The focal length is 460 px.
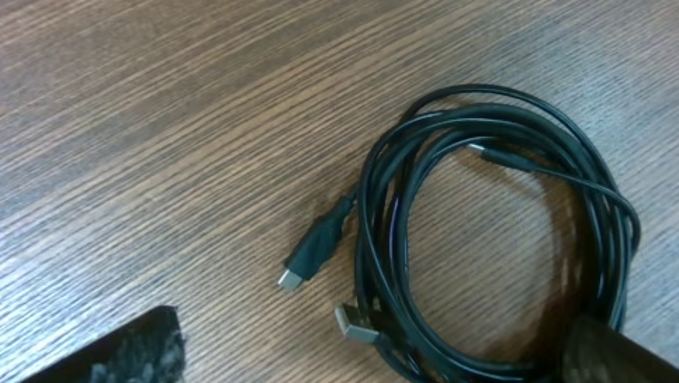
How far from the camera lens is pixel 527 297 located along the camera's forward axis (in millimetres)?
188

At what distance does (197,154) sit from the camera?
7.09 inches

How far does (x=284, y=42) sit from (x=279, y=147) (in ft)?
0.14

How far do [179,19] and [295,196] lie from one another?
0.08 meters

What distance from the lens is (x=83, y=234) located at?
0.573ft

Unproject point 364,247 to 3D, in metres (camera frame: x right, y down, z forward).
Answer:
(0.010, 0.020, 0.169)

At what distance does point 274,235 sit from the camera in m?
0.18

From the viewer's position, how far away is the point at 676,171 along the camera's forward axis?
0.20 m

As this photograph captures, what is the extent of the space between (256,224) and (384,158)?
5.6 centimetres

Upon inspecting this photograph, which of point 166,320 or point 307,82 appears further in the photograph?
point 307,82

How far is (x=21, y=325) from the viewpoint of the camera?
0.562 feet

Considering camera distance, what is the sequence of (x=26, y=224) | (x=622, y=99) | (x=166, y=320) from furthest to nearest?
(x=622, y=99)
(x=26, y=224)
(x=166, y=320)

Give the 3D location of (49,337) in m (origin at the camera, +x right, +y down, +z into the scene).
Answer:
(-0.102, 0.051, 0.172)

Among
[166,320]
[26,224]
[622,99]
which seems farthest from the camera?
[622,99]

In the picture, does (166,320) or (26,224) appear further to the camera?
(26,224)

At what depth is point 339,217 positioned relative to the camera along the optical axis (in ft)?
0.58

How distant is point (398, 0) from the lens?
191mm

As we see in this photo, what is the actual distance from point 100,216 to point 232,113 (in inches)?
2.40

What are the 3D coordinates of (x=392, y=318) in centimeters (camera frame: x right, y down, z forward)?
(2.0, 4.7, 16.9)

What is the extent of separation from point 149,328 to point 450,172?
13.4 centimetres

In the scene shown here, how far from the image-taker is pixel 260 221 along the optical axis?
0.18 meters

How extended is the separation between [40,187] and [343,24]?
0.13 meters

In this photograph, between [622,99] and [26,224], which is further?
[622,99]
